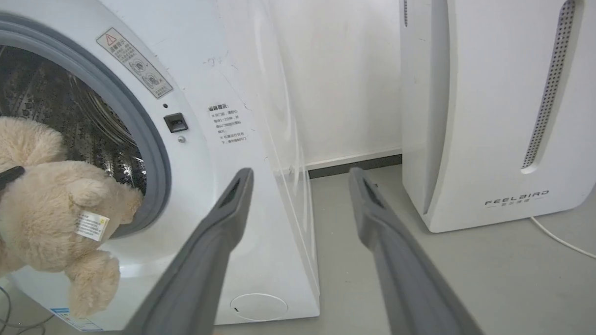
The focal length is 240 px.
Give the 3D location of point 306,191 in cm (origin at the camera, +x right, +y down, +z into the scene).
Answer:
(2.5, 6.8, 70.3)

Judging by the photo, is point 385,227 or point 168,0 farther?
point 168,0

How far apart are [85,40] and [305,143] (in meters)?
0.674

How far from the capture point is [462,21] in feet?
1.139

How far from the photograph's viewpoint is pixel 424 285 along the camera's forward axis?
0.207 ft

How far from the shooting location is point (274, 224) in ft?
1.155

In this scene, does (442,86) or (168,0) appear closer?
(168,0)

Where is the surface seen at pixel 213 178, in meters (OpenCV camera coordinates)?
(-0.110, 0.014, 0.312)

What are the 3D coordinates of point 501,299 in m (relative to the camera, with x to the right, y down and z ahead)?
(0.405, 0.264, 0.469)

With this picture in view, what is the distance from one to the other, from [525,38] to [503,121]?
0.139m

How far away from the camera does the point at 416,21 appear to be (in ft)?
1.396

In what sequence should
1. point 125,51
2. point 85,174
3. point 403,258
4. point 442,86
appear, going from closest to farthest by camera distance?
1. point 403,258
2. point 125,51
3. point 85,174
4. point 442,86

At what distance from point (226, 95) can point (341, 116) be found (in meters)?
0.603

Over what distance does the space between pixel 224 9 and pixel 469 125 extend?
0.441 meters

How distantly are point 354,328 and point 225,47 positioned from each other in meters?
0.550

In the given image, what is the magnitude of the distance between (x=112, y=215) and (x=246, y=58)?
24.9 centimetres

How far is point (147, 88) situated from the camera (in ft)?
0.870

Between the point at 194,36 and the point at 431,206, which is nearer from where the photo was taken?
the point at 194,36

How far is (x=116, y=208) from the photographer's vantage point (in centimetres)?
29.4

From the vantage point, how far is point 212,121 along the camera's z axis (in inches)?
10.45

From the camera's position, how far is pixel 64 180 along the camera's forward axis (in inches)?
10.63

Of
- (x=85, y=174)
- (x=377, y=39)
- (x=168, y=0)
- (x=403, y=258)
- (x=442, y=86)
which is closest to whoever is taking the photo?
(x=403, y=258)

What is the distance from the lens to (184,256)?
0.225 feet
